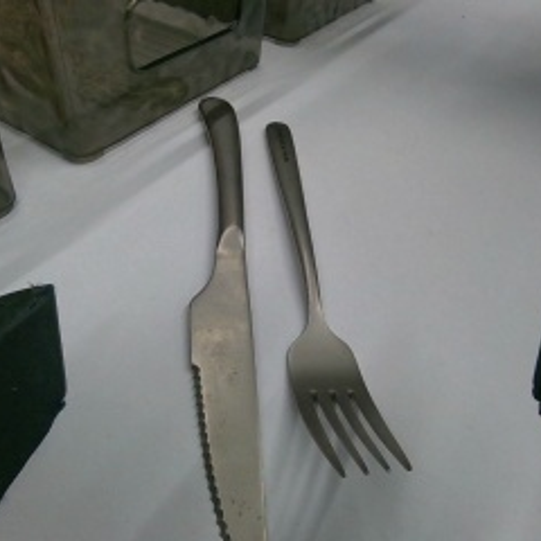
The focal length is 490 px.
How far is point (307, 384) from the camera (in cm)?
15.3
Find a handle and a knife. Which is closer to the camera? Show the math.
Handle: pixel (280, 131), depth: about 25.1 cm
Knife: pixel (219, 309), depth: about 17.1 cm
Compare the depths: 17.1 < 25.1
Closer to the camera: knife
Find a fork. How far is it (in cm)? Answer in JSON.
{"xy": [325, 377], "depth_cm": 15.6}
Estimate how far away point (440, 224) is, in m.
0.219
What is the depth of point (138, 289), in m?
0.176
